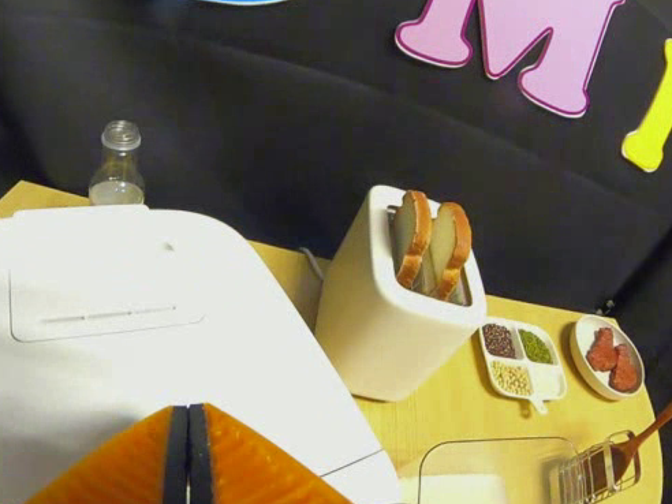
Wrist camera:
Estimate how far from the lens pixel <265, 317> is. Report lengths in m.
Around 0.246 metres.
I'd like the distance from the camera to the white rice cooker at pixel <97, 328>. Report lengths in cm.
Around 19.9 centimetres.
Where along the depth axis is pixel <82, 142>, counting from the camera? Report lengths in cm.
Around 48.6 centimetres.
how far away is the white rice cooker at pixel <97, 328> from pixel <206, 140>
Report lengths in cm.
Around 39.9 centimetres.
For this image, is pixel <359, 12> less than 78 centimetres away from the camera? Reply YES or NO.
YES.
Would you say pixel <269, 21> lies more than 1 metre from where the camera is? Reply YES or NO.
NO.
